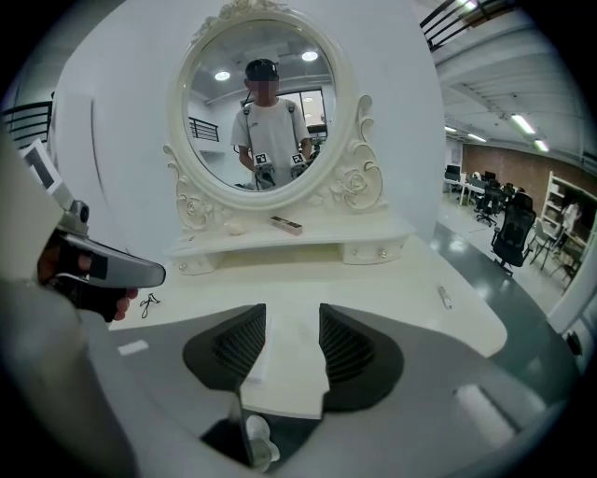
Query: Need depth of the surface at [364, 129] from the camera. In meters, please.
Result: 0.284m
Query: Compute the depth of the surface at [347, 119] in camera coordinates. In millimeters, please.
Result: 277mm
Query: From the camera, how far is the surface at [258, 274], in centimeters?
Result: 36.6cm
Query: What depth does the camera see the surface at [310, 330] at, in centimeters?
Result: 21.4cm
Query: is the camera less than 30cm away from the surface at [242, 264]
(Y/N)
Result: N
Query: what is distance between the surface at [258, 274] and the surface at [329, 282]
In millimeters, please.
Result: 186mm
